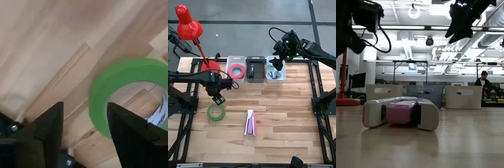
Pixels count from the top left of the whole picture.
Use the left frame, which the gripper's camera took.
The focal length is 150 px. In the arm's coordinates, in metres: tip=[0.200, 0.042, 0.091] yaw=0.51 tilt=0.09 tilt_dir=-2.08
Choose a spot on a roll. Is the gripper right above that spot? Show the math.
Roll: pixel (140, 98)
Going straight down, the gripper lands at: (84, 70)
Offset right in the image ≈ 0.080 m
Offset up in the image ≈ -0.041 m
Image right, in the arm's axes = (cos(yaw), sin(yaw)) = (cos(0.51), sin(0.51)) = (0.873, 0.488)
Image up, in the arm's axes = (-sin(yaw), cos(yaw)) = (-0.488, 0.873)
Move = offset right × image right + offset up × image up = 0.080 × (0.873, 0.488) + (-0.041) × (-0.488, 0.873) = (0.090, 0.003) m
Target = tip + move = (0.200, 0.042) + (0.090, 0.003) = (0.290, 0.045) m
Distance to move = √(0.090² + 0.003²) = 0.090 m
Lined up (within 0.02 m)? 0.090 ≥ 0.02, so no
